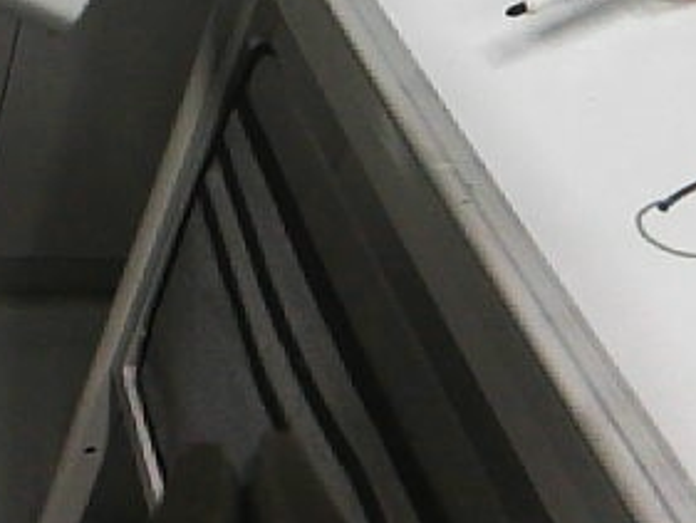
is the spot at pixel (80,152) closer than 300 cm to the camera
yes

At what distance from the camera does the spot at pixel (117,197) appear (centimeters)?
143.5 cm

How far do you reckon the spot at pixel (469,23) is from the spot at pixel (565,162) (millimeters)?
90 mm

